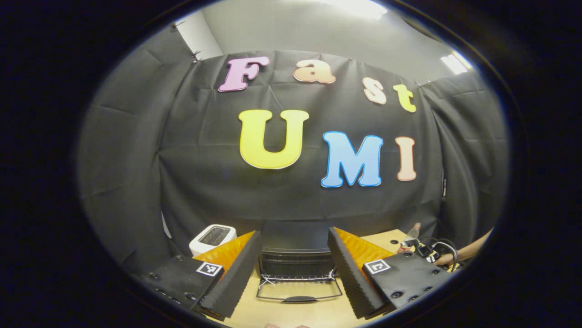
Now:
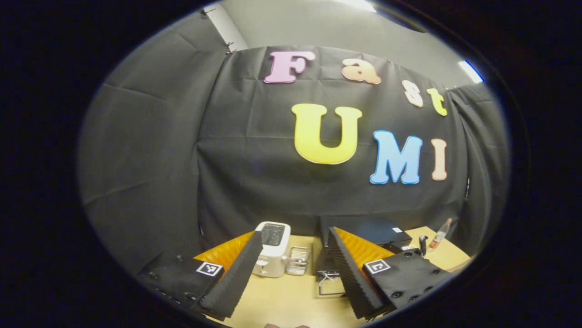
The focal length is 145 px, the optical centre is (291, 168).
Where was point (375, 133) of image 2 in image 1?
[325, 134]
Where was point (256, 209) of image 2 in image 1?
[210, 213]
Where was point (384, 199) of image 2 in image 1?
[340, 203]
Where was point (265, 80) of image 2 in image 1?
[219, 89]
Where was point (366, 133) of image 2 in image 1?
[316, 136]
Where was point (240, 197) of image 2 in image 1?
[196, 202]
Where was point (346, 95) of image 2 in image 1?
[295, 98]
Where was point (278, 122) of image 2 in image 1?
[227, 129]
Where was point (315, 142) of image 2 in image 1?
[259, 147]
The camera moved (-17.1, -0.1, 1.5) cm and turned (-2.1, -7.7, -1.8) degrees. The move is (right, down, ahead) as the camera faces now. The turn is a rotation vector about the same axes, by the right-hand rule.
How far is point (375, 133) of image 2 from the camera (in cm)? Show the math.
In image 1: (325, 134)
Lens distortion: too large to triangulate
Depth by eye ≈ 64.7 cm
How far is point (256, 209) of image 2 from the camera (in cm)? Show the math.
In image 1: (210, 213)
Lens distortion: too large to triangulate
Depth by eye ≈ 73.4 cm
